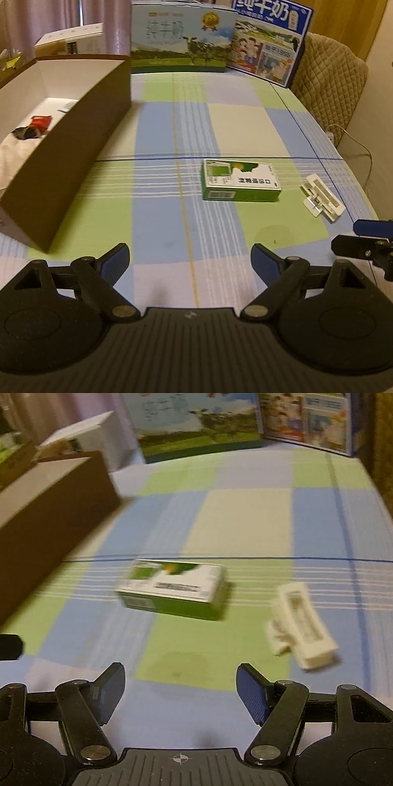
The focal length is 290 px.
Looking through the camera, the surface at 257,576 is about 12.8 in away.
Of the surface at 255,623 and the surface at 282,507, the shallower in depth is the surface at 255,623.
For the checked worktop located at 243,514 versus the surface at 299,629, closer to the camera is the surface at 299,629.
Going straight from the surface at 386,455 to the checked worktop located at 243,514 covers 16.6 in.
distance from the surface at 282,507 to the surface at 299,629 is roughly 9.1 in
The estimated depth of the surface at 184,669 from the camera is 10.4 in.
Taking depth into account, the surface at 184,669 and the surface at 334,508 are 12.2 in apart.
